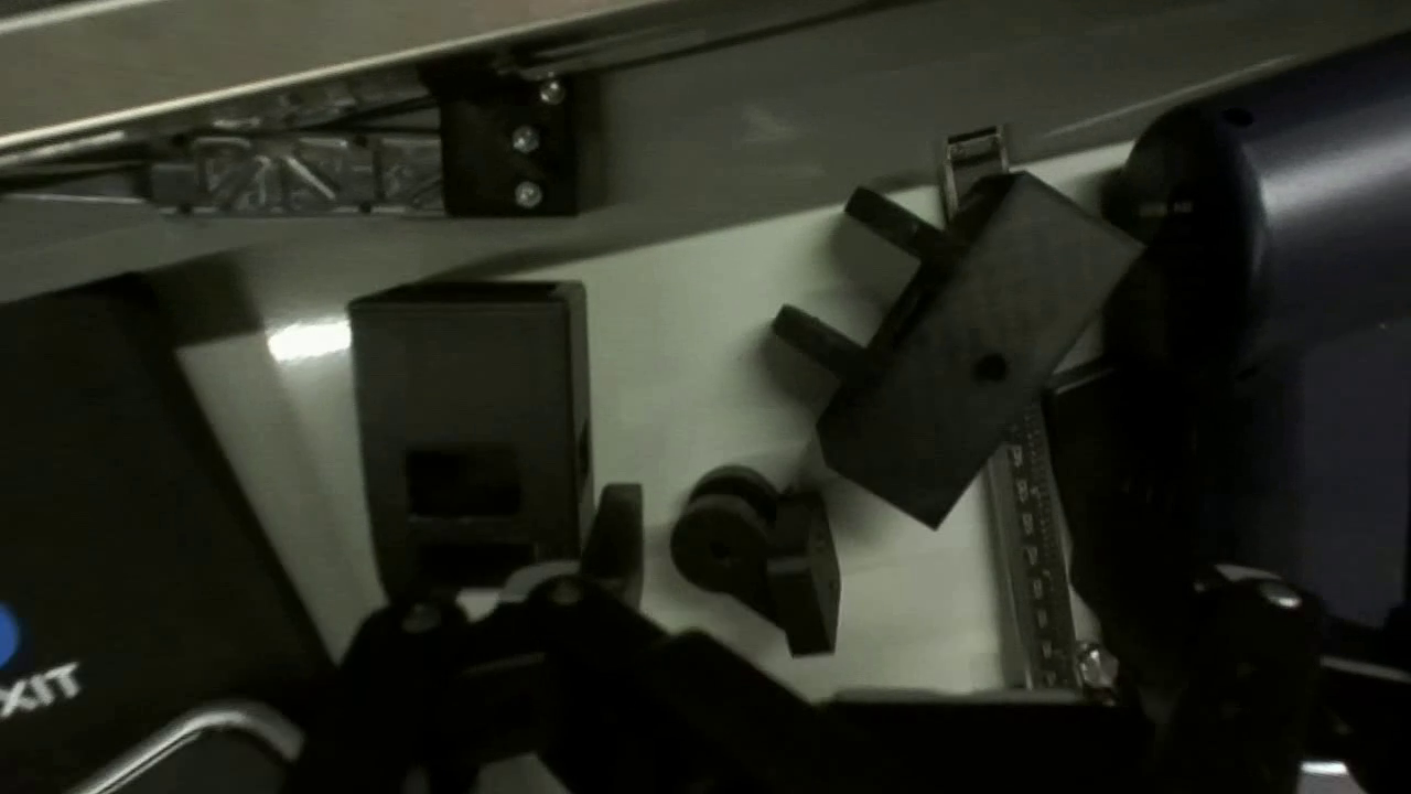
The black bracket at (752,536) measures 1.9 in across.
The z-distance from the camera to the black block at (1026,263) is 6.9 in.
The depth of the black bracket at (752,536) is 7.7 in.
